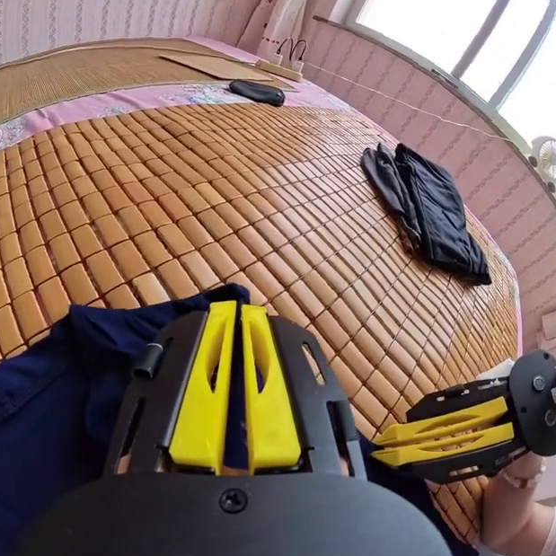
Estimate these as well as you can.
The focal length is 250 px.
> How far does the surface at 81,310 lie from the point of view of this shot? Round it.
Close to 6 inches.
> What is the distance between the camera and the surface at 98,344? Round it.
Its depth is about 6 inches.
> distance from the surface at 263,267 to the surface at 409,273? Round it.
Estimated: 11 inches.
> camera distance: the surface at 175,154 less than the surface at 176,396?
no
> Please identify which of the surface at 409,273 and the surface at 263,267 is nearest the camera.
That's the surface at 263,267.
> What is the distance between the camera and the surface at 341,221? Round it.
I'd estimate 16 inches.
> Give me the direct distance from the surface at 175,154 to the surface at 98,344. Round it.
Close to 13 inches.
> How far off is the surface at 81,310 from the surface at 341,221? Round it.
Roughly 15 inches in a straight line.
